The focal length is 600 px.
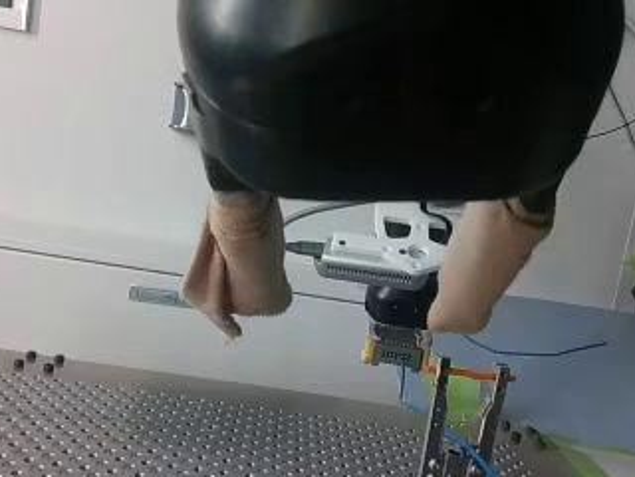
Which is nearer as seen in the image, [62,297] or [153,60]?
[62,297]

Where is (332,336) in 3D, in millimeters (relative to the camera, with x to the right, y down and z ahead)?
(28, 183, 1115)

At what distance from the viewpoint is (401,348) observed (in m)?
0.556

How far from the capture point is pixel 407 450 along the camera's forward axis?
57.3 centimetres

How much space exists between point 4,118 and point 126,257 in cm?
47.4

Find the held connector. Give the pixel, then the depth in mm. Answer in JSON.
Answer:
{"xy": [395, 348], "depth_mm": 557}

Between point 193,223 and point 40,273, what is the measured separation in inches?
14.21

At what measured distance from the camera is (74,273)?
1079 millimetres

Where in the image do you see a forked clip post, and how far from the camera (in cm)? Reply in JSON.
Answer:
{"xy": [441, 418], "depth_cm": 27.1}

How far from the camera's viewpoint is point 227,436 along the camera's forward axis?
53.7cm

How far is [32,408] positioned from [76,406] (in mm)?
36

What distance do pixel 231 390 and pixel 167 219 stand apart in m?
0.767

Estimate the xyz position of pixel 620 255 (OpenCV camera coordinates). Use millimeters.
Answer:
(686, 38, 1355)

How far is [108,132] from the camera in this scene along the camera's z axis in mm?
1328

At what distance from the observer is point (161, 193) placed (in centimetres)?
134.5

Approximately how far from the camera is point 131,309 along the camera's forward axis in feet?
3.556

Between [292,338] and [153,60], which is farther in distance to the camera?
[153,60]

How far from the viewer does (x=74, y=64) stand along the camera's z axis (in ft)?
4.303

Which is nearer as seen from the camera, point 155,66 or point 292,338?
point 292,338
